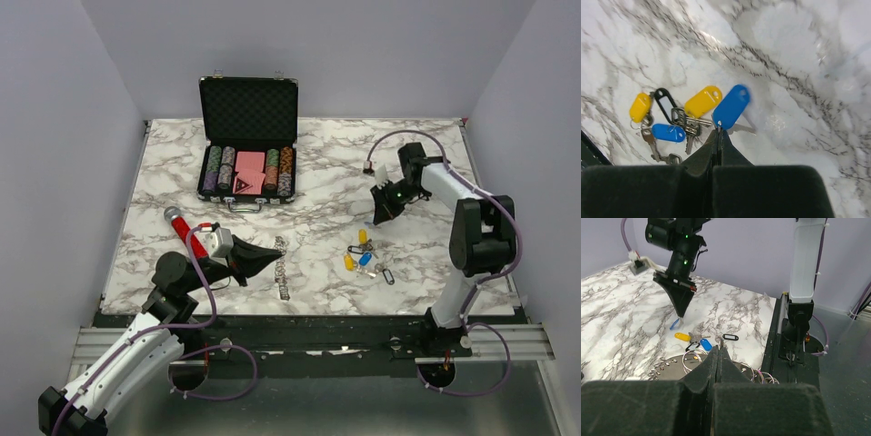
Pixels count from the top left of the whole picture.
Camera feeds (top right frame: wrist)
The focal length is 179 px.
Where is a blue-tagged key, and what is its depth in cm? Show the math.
Position in the image: (731, 105)
Opposite edges: (722, 100), (741, 113)
Apparent span = √((741 - 722)² + (113 - 100)²) = 23 px
Real span ≈ 2.0 cm
Distance from the camera = focal length × real span / apparent span = 179 × 2.0 / 23 = 15.6 cm
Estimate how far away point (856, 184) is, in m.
0.170
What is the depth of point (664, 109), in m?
0.216
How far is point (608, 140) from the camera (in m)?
0.284
